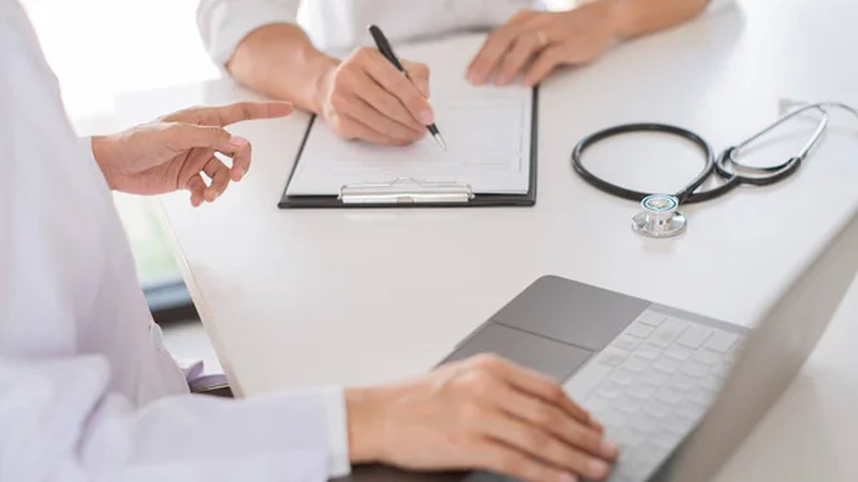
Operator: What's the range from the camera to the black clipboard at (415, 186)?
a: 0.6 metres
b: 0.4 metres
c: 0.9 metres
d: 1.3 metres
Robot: d: 1.3 metres
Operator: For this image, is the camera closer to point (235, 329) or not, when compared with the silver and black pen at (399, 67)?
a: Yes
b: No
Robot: a: Yes
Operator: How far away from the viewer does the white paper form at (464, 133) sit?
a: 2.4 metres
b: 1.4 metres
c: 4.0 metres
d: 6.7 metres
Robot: b: 1.4 metres
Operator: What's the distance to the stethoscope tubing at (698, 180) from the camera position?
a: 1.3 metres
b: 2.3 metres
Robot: a: 1.3 metres
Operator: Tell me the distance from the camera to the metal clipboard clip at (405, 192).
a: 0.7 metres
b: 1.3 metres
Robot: b: 1.3 metres
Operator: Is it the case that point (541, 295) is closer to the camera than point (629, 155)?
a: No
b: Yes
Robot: b: Yes
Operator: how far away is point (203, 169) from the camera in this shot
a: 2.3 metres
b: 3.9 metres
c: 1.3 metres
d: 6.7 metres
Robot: c: 1.3 metres
